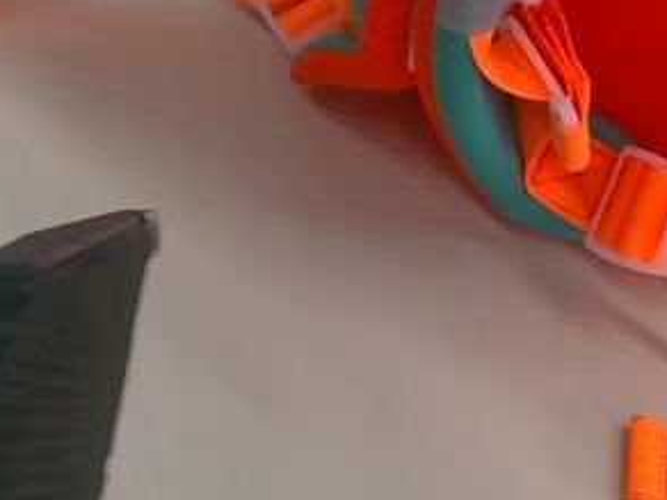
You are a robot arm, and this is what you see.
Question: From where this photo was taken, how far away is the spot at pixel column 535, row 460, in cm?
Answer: 19.1 centimeters

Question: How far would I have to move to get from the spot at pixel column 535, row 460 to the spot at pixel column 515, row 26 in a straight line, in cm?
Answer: 9.2 centimeters

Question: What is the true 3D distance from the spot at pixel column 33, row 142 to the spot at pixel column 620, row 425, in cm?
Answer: 15.5 centimeters

